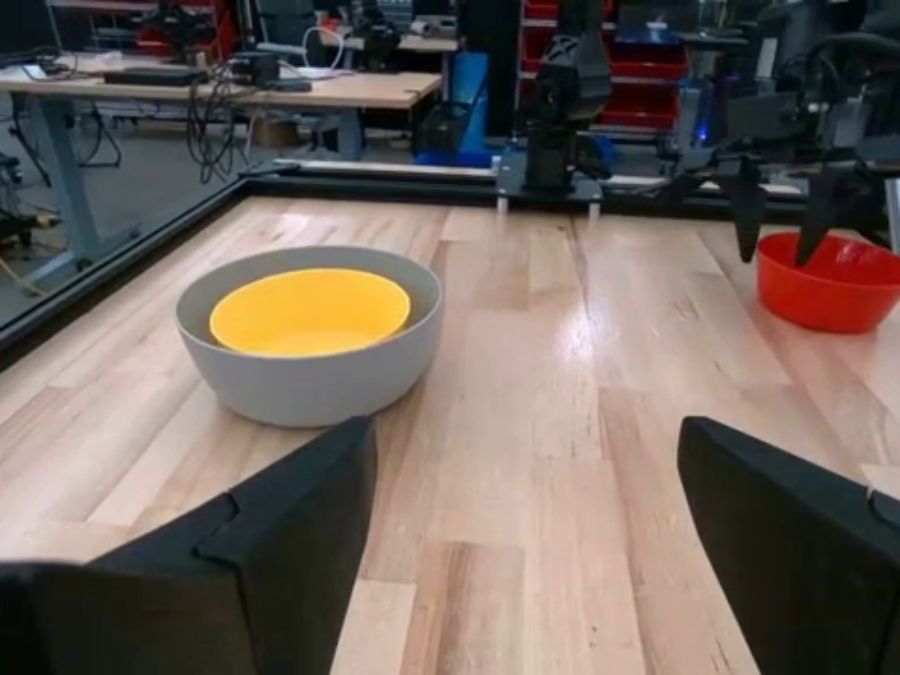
I need the approach-axis distance from the fingertips to the red bowl at column 837, row 293. Roughly is fine.
Answer:
348 mm.
100 mm forward along the gripper axis — would that still leave it short of the yellow bowl at column 312, row 312? (yes/no)
Answer:
Yes.
State the distance between the gripper fingertips and the grey bowl at column 291, row 392. Roughly is fine.
Answer:
238 mm.
Does the yellow bowl at column 312, row 312 lie on the left-hand or right-hand side of the gripper?
Answer:
Left.
Sideways, where's the red bowl at column 837, row 293 compared to the fingertips? Roughly is fine.
Answer:
Right: 262 mm.
